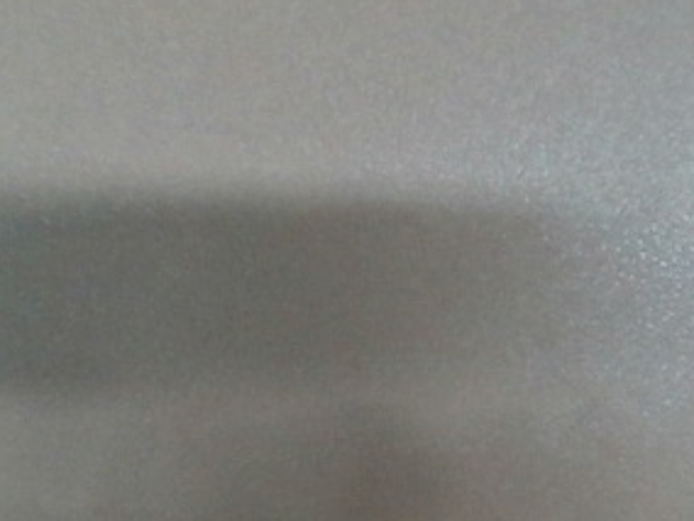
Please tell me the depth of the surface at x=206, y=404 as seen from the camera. Approx. 15.0 cm
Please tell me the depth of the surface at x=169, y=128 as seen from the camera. Approx. 15.2 cm
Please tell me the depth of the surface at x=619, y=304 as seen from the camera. Approx. 14.4 cm
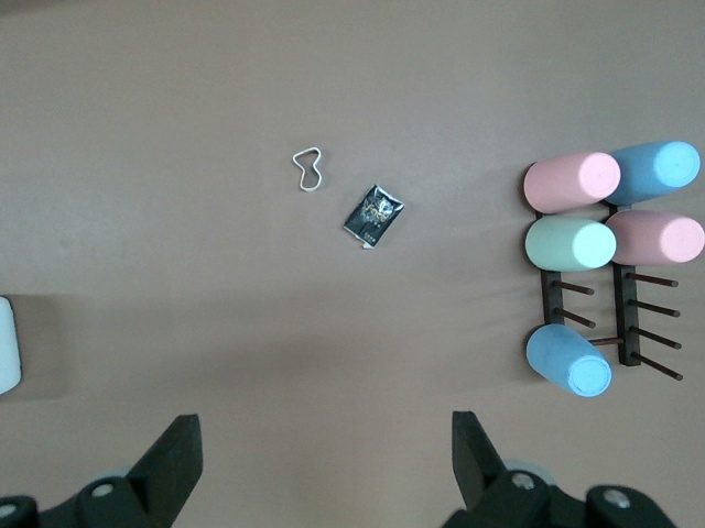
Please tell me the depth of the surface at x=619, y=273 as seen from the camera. Approx. 60.7 cm
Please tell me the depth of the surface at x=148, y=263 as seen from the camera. Approx. 62.2 cm
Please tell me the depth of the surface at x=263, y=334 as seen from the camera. Approx. 62.9 cm
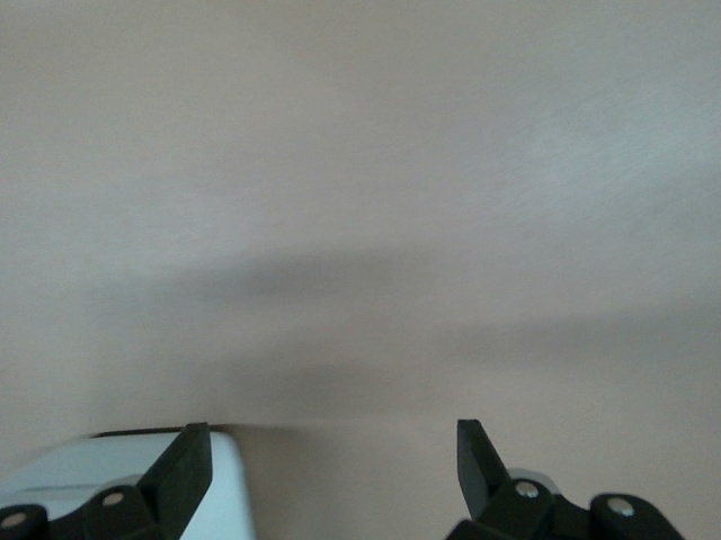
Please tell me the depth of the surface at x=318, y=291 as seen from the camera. Approx. 28.9 cm
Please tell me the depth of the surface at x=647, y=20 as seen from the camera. Approx. 24.1 cm
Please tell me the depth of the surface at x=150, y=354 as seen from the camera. Approx. 31.5 cm
